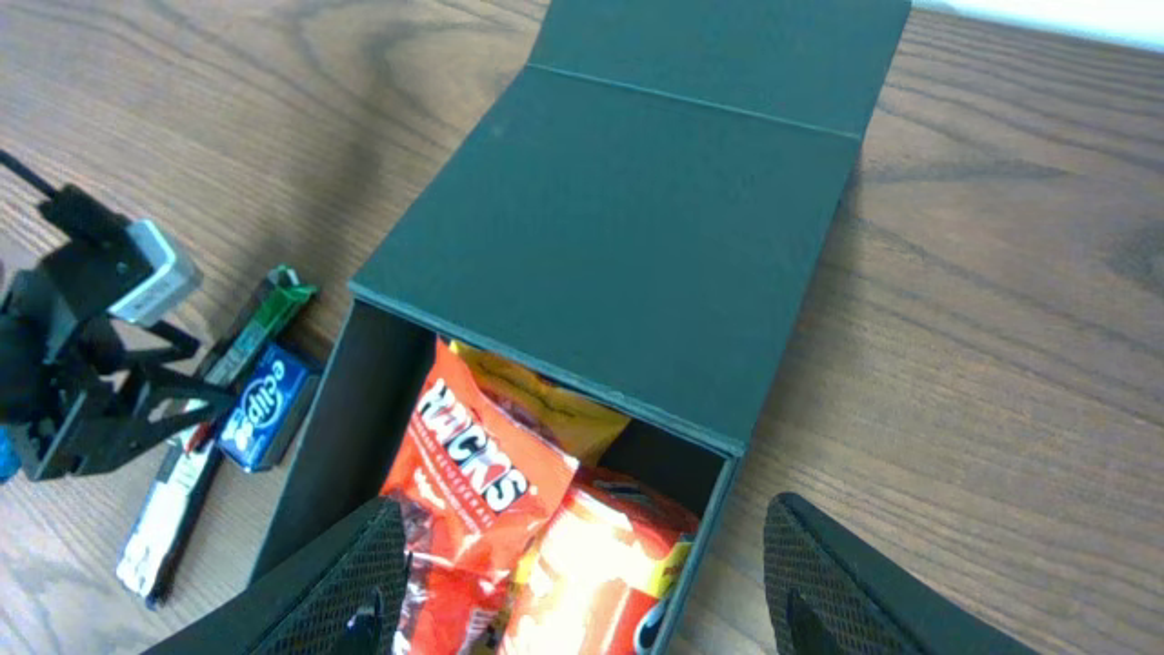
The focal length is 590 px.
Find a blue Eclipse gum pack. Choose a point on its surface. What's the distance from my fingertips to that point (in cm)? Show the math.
Where the fingertips would meet: at (575, 540), depth ≈ 9.5 cm
Blue Eclipse gum pack: at (264, 419), depth ≈ 36.9 cm
Ahead = object depth − fingertip depth = 36.9 − 9.5 = 27.4 cm
Right of the fingertips ≈ -19.6 cm
Down from the fingertips ≈ 2.5 cm
Straight-line distance = √(ahead² + right² + down²) = √(27.4² + (-19.6)² + 2.5²) = 33.8 cm
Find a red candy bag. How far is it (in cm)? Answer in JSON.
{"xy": [479, 479], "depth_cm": 27.4}
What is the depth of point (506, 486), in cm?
26.7
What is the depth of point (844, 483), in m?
0.286
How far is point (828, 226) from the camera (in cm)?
27.4
